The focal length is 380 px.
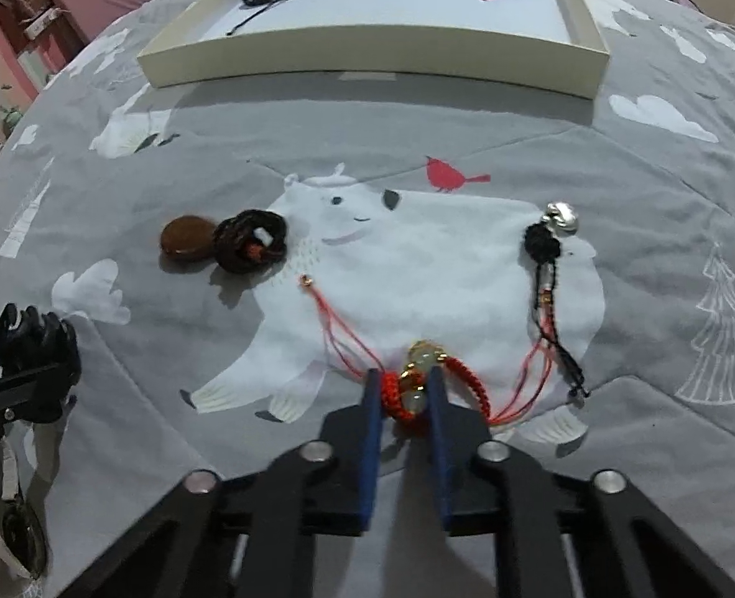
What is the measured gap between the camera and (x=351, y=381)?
0.13 meters

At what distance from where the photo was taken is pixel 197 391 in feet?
0.45

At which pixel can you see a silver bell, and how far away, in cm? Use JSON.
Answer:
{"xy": [563, 218], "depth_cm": 14.4}

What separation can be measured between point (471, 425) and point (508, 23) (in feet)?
0.91

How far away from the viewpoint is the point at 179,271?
6.37 inches

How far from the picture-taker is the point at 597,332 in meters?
0.12

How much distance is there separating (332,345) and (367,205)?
0.202ft

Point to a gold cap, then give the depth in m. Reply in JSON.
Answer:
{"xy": [411, 386], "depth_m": 0.125}

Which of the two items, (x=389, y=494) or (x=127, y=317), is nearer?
(x=389, y=494)

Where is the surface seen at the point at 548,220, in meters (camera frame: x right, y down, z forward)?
(0.074, -0.032, 0.144)

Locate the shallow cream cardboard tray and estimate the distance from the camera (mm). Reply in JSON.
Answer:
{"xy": [375, 54], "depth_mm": 189}

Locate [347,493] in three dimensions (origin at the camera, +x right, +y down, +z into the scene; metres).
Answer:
(-0.004, 0.037, 0.066)

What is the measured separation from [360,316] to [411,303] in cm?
1.9

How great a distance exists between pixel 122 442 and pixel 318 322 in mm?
104

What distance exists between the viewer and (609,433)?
10.9 centimetres

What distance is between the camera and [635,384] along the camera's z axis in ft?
0.37

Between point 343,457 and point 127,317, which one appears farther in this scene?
point 127,317

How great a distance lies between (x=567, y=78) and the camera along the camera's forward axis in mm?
166

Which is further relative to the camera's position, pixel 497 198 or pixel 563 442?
pixel 497 198

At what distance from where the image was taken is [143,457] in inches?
5.08

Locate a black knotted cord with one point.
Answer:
[227,239]
